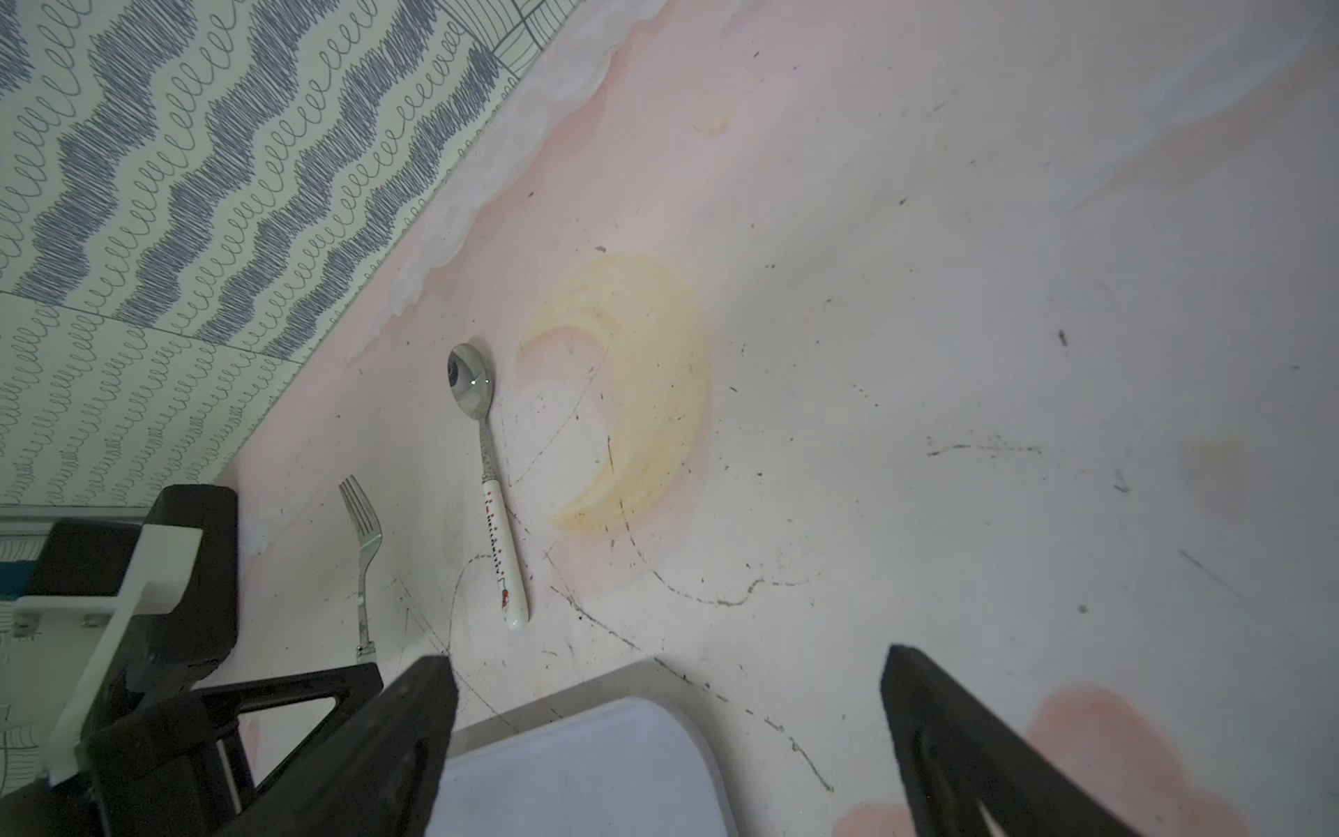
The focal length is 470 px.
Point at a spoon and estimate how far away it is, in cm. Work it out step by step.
Pixel: (467, 367)
Opposite edges: (461, 344), (526, 621)
Size in pixels = √((526 - 461)² + (621 - 344)²) = 285 px
Actual size ≈ 17.3 cm
Distance = focal length × actual size / size in pixels = 470 × 17.3 / 285 = 28.5 cm
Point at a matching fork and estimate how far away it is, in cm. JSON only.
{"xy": [360, 510], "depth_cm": 39.0}
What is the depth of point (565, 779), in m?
0.224
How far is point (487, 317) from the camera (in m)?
0.340
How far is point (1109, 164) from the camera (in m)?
0.152
